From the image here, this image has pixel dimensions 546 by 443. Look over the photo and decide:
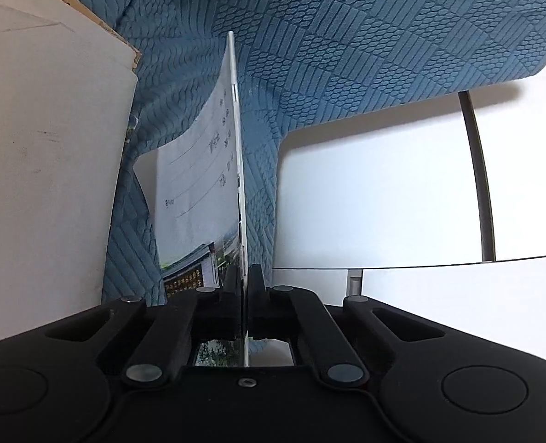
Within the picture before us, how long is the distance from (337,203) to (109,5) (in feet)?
1.674

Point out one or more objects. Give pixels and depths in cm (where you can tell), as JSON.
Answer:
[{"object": "thin booklet", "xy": [198, 177]}, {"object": "blue quilted sofa cover", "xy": [340, 16], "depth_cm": 37.8}, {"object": "large white book", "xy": [4, 158], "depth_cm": 14.2}]

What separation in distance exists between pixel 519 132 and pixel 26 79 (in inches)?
28.41

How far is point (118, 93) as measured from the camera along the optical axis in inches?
8.73

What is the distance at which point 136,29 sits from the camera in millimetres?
291

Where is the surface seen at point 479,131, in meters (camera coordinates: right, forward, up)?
(0.397, 0.557, 0.161)

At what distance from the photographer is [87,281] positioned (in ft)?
0.649

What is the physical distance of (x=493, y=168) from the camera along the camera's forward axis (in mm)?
533

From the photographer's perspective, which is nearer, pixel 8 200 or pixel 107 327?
pixel 107 327

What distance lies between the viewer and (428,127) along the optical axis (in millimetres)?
602

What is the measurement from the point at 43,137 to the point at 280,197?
0.559 meters

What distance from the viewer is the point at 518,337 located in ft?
1.463

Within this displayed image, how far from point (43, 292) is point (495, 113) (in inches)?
28.65

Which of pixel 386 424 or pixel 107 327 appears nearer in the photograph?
pixel 386 424

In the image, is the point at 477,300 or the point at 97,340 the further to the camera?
the point at 477,300

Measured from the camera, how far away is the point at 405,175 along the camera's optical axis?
1.983ft

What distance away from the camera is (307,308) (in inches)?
3.82

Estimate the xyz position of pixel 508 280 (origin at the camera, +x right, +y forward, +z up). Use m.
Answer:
(0.399, 0.479, -0.106)
